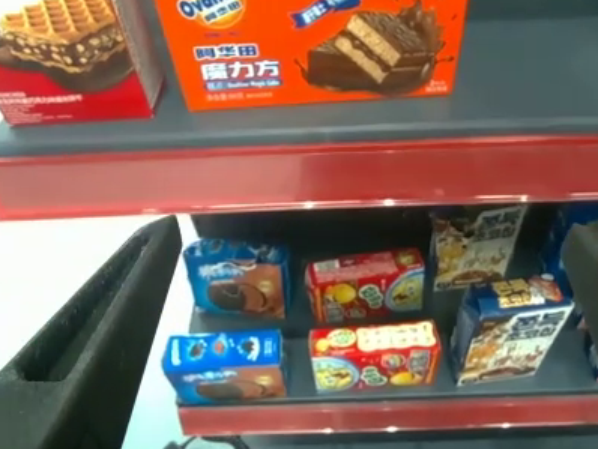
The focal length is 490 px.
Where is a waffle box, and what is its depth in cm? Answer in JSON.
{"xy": [53, 44], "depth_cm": 26.2}
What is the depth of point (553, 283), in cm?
50.6
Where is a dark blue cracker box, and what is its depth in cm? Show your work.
Location: (220, 365)
Edges: (164, 371), (281, 364)
Size in the image = √((281 − 164)² + (371 − 364)²) = 117 px
Physical size ≈ 12.6 cm
Depth = focal length × physical size ÷ size in the image = 490 × 12.6 ÷ 117 = 52.8 cm
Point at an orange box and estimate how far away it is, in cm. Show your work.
Location: (269, 47)
Edges: (170, 50), (459, 50)
Size in the image = 459 − 170 = 289 px
Physical size ≈ 16.5 cm
Depth = focal length × physical size ÷ size in the image = 490 × 16.5 ÷ 289 = 28.0 cm
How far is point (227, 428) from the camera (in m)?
0.59
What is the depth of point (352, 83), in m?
0.29
